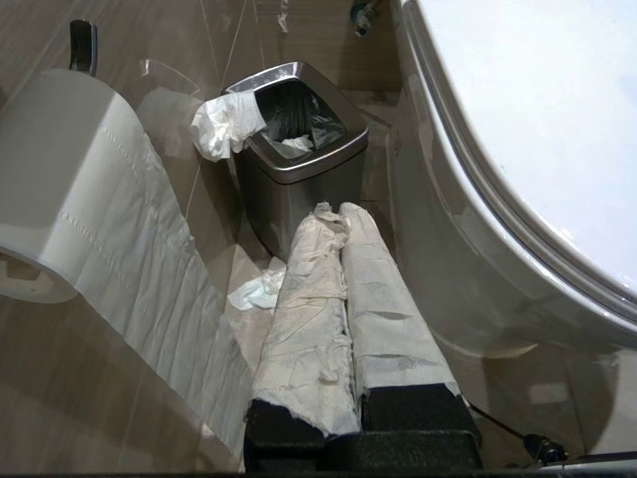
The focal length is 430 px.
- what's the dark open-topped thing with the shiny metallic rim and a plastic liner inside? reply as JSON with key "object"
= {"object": "trash bin"}
- Using depth, how far is the surface at (302, 95) from the hanging paper roll at (35, 173), in m? Number only.
= 0.637
- What's the as-the-crow-flies distance from the surface at (113, 433) to the surface at (76, 211), in m? Number only.
= 0.318
- What is the direct line distance between the surface at (139, 211) and the surface at (536, 150), in m? Number only.
= 0.347
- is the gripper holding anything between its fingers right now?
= No, nothing held.
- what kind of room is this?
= It's a bathroom with tiled walls and floor.
